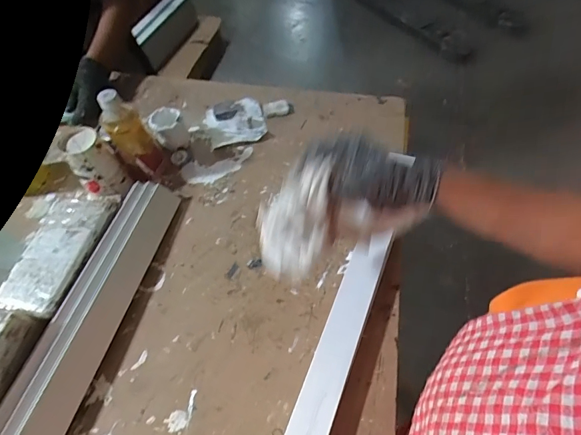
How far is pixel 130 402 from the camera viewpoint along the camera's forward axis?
53.7cm

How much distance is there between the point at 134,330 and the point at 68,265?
0.473ft

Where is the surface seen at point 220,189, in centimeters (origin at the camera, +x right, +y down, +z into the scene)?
(-13.5, -5.6, 75.4)

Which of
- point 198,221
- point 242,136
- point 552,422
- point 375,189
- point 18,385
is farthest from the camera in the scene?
point 242,136

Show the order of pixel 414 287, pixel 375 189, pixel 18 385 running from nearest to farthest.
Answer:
pixel 375 189 < pixel 18 385 < pixel 414 287

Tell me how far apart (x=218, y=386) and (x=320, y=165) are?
1.144 ft

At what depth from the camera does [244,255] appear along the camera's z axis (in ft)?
2.137

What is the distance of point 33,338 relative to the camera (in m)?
0.549

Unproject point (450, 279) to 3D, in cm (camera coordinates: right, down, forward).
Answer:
(69.8, 26.9, 161.2)

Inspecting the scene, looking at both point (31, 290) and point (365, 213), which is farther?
point (31, 290)

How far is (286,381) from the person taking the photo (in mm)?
523

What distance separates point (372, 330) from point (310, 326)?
0.306ft

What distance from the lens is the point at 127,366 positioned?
1.862ft

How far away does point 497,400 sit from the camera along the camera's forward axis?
187 mm

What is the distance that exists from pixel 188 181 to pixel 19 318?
0.350m

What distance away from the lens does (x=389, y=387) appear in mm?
508

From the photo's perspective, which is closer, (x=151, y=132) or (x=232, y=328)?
(x=232, y=328)

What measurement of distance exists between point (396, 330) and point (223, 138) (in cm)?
52.6

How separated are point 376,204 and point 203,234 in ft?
1.254

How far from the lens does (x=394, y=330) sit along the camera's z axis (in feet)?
1.811

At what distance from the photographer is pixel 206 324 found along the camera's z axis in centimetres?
58.6

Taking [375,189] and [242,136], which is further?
[242,136]

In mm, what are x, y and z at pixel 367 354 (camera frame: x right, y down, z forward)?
(111, 196, 537)
